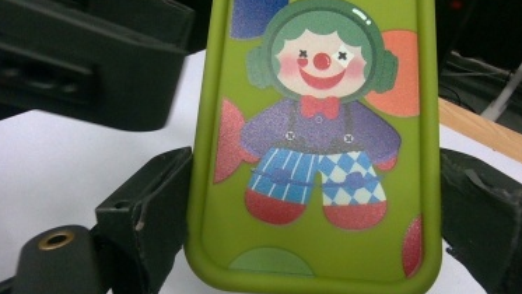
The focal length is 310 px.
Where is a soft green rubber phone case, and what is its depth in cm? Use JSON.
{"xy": [314, 217], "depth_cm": 8.2}
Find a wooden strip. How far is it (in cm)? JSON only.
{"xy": [515, 146], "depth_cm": 39.0}
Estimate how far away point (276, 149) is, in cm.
8.5
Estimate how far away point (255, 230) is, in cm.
8.3
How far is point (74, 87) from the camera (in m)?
0.065
